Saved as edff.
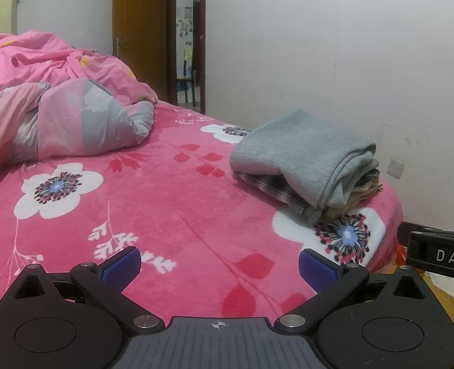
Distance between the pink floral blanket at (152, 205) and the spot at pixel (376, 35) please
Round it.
Around 4 ft.
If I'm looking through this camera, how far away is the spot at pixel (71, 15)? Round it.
Somewhere near 5 ft.
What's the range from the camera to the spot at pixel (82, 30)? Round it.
About 6 ft from the camera.
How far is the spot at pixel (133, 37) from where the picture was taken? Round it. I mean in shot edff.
6 ft from the camera.
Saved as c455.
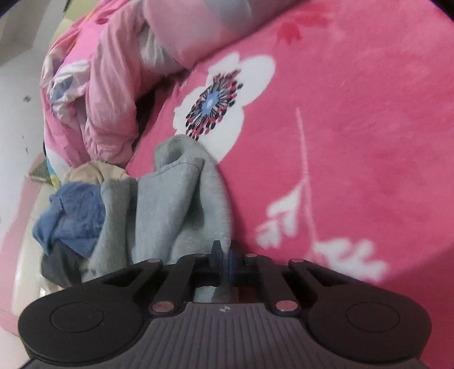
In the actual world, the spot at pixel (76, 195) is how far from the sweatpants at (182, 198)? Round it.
Just about 2 ft.
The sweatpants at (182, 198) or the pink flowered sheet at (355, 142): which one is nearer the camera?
Going with the pink flowered sheet.
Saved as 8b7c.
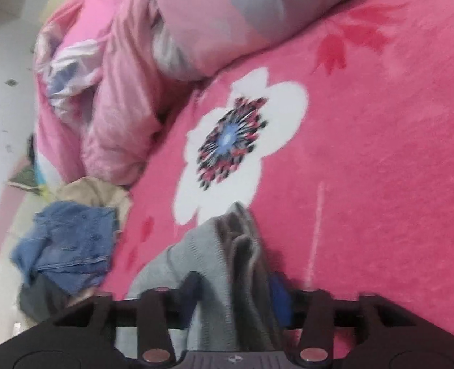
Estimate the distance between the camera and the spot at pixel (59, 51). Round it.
The spot at pixel (59, 51) sits about 2 ft away.
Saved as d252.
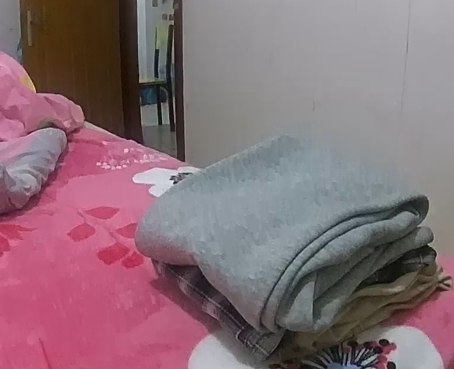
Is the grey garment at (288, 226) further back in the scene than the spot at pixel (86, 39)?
no
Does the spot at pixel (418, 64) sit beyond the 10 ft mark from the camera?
no
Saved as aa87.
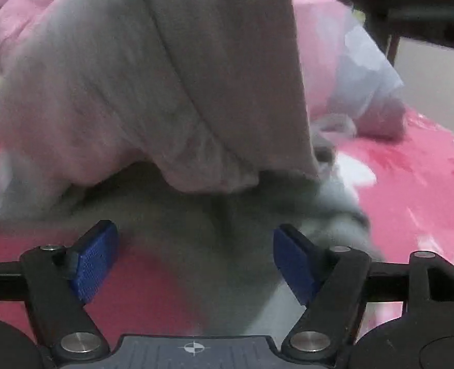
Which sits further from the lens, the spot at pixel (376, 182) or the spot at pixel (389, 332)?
The spot at pixel (376, 182) is the farther one.
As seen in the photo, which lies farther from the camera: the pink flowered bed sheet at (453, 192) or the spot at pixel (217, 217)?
the pink flowered bed sheet at (453, 192)
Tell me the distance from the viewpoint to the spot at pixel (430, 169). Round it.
2 ft.
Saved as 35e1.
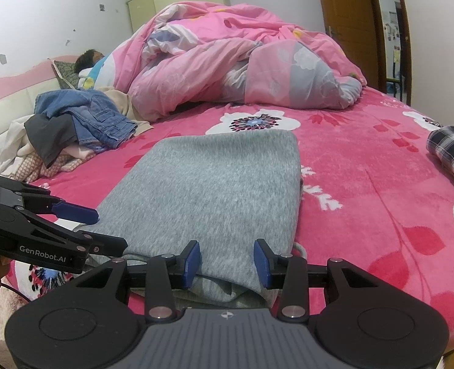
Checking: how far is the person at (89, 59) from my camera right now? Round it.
The depth is 4 ft.
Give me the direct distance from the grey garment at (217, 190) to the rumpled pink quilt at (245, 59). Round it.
It's about 2 ft.
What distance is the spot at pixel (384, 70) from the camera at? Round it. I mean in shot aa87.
2 ft, roughly.
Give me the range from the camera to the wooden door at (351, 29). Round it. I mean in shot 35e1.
Around 5 ft.
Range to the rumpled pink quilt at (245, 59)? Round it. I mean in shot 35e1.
Estimated at 2 ft.
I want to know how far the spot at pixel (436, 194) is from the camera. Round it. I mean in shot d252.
About 4 ft from the camera.
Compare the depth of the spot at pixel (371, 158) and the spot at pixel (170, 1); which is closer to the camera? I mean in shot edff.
I'd say the spot at pixel (371, 158).
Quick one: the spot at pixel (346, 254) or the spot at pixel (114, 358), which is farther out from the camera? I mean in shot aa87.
It's the spot at pixel (346, 254).
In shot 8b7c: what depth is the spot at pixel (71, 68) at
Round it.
Its depth is about 2 ft.
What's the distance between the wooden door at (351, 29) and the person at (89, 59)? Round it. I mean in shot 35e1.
Somewhere around 8 ft.
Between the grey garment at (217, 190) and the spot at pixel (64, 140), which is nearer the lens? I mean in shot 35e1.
The grey garment at (217, 190) is the nearer one.
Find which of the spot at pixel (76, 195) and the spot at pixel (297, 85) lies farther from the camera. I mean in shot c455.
The spot at pixel (76, 195) is the more distant one.
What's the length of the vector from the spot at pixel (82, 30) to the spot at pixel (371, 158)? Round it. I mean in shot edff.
About 8 ft apart.
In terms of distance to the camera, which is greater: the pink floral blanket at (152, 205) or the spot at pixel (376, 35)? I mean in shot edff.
The more distant is the spot at pixel (376, 35).
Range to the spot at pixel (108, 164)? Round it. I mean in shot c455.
The depth is 2 ft.
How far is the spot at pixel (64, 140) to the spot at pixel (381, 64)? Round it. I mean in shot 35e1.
It's about 10 ft.
